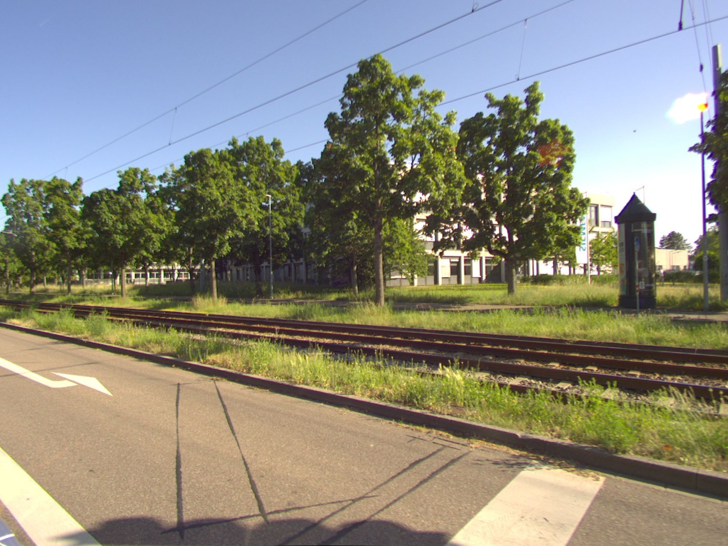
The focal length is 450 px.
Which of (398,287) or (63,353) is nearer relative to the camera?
(63,353)

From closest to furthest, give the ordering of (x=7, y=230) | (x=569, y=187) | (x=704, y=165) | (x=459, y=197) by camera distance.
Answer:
(x=459, y=197) < (x=704, y=165) < (x=569, y=187) < (x=7, y=230)

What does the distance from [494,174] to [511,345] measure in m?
20.4

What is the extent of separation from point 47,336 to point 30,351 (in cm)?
331

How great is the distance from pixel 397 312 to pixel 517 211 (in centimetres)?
1257

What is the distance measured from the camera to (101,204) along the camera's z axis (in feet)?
97.2

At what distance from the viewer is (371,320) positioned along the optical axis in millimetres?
15710

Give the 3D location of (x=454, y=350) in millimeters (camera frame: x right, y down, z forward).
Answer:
(2031, 1698, 10475)

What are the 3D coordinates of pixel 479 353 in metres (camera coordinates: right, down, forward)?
(2.49, 1.69, 10.07)

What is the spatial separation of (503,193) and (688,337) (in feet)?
63.5

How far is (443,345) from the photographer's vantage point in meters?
10.6

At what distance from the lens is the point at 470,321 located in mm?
13668

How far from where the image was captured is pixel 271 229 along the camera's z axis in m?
39.1

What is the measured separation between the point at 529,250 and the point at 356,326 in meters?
14.1

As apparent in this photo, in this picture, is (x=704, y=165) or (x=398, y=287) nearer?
(x=704, y=165)

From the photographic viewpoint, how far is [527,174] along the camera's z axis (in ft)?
87.0

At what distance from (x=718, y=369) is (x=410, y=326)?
7525 mm

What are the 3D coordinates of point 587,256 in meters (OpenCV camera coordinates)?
(19.08, -1.38, 40.69)

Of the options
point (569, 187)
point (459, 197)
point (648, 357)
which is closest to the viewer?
point (648, 357)

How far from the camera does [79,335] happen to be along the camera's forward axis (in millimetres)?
11366

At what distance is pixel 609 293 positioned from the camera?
2654 centimetres

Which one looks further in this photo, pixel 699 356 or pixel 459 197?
pixel 459 197

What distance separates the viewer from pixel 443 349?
417 inches
